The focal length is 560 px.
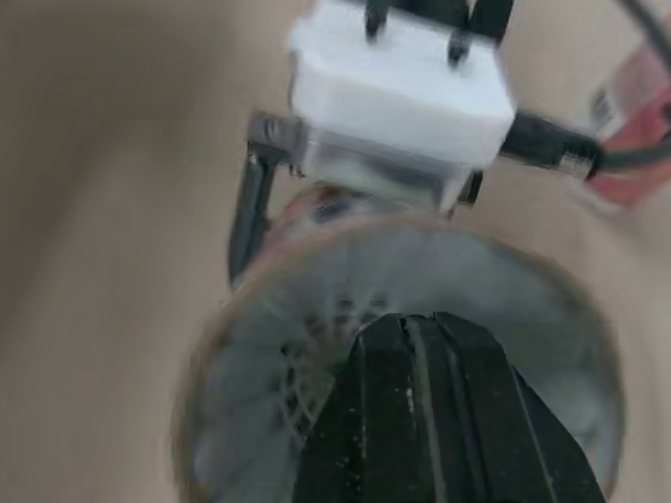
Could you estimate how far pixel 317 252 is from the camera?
3.54 inches

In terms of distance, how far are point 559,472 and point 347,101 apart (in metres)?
0.086

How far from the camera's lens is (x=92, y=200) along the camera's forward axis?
0.764 ft

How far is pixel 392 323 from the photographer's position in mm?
81

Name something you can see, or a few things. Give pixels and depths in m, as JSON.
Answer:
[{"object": "white feathered shuttlecock", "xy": [264, 393], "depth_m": 0.095}]

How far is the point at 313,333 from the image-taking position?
97 millimetres

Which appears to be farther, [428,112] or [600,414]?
[428,112]

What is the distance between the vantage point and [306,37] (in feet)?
0.399

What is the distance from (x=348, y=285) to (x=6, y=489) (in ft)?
0.518

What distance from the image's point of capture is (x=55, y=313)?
0.210 m

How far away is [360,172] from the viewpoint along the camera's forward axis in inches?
5.27

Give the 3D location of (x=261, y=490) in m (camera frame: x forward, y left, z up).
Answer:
(0.090, 0.012, -0.040)

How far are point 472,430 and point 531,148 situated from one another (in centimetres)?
11.5

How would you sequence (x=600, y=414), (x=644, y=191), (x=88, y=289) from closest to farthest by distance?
(x=600, y=414) < (x=88, y=289) < (x=644, y=191)

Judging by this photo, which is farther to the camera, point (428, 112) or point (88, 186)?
point (88, 186)

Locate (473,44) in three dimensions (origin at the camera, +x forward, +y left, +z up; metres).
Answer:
(0.141, -0.035, 0.052)

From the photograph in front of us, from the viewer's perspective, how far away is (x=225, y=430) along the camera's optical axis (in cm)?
9.2

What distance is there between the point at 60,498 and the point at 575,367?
0.175 metres
